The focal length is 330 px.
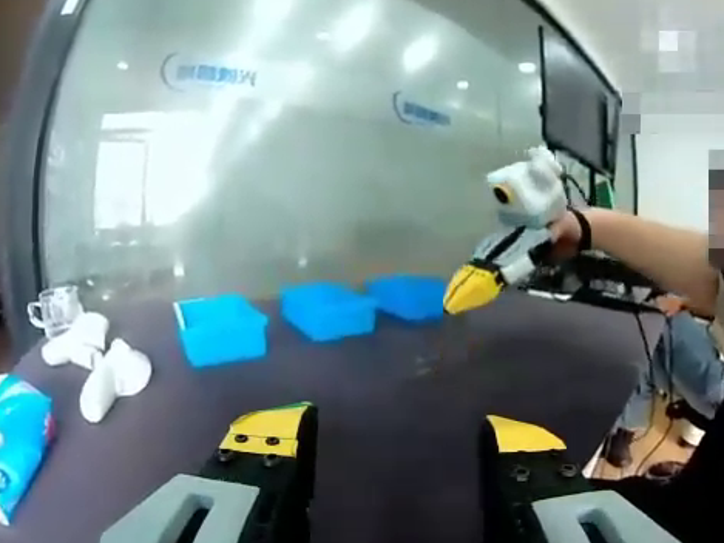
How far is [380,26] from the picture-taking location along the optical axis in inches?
31.24

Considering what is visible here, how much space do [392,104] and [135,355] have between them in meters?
0.886

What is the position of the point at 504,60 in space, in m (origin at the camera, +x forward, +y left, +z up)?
(1.111, -0.585, 0.925)

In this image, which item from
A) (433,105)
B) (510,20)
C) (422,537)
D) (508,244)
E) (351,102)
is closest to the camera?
(422,537)

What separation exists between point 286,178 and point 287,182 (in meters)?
0.012

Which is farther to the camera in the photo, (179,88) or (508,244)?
(179,88)

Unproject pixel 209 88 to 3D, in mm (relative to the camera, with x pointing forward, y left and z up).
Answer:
(607, 362, 412)

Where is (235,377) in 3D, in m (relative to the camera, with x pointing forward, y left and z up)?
(0.362, 0.156, -0.125)

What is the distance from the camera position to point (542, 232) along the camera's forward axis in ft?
0.993

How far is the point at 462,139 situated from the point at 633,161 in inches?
114.53

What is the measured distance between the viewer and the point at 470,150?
1.071 m

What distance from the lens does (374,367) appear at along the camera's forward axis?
40.0 cm

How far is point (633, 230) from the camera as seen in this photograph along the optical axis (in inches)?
11.03

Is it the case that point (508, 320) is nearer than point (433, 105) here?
Yes

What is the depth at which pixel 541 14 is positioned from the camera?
4.084 ft

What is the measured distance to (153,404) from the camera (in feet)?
0.903

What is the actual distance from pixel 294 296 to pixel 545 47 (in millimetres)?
935

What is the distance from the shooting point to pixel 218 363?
38.7 centimetres

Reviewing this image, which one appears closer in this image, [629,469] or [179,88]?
[179,88]

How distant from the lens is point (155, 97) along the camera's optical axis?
0.544 meters

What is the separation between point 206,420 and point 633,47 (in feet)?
9.907

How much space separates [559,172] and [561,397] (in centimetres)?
24.8

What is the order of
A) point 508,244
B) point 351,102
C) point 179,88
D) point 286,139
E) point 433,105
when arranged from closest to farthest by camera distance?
point 508,244, point 179,88, point 286,139, point 351,102, point 433,105
